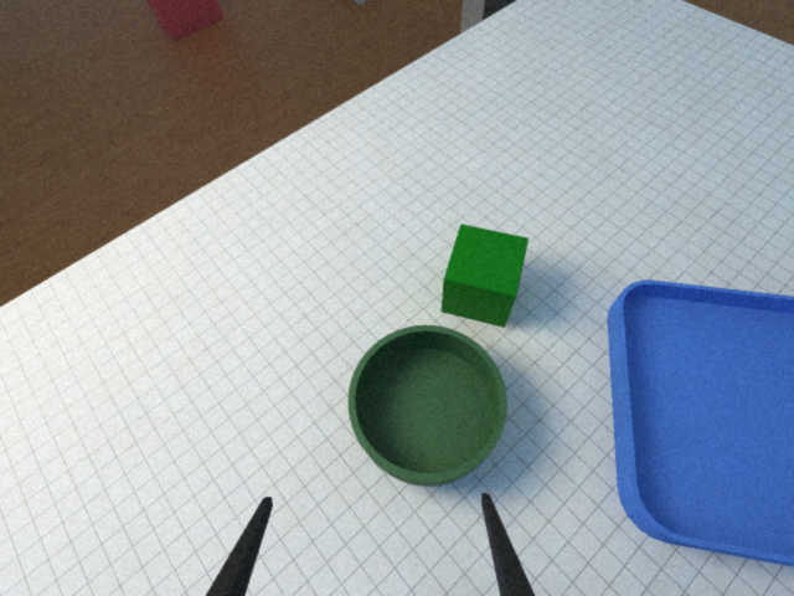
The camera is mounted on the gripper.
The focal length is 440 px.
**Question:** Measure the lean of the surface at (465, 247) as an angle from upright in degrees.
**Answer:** 90

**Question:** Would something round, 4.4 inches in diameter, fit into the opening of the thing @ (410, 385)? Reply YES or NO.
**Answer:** NO

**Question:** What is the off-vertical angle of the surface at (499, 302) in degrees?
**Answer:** 0

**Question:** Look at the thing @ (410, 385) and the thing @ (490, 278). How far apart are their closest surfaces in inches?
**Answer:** 1.0

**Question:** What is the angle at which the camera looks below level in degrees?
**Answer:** 61

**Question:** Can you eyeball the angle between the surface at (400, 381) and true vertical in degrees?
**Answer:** 90

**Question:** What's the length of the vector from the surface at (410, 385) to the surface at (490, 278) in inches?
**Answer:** 3.1

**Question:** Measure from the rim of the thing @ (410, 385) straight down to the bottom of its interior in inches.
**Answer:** 0.9

